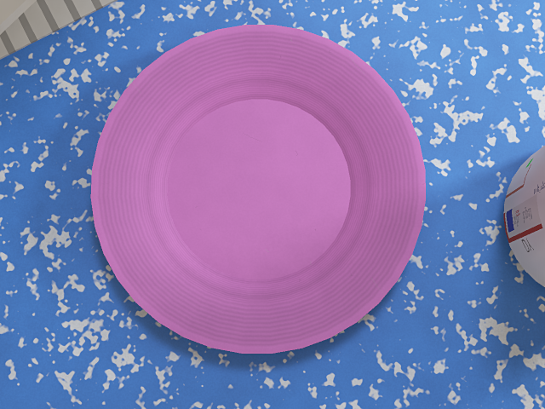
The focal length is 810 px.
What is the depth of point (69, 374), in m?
0.389
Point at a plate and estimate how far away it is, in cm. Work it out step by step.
Location: (258, 189)
Edge pixels: (91, 189), (425, 189)
Size in pixels = 425 - 91 = 334 px
Real size ~ 16.0 cm
Distance from the camera = focal length * real size / size in pixels = 810 * 16.0 / 334 = 38.8 cm
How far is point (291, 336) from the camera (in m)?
0.377
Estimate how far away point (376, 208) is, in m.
0.390
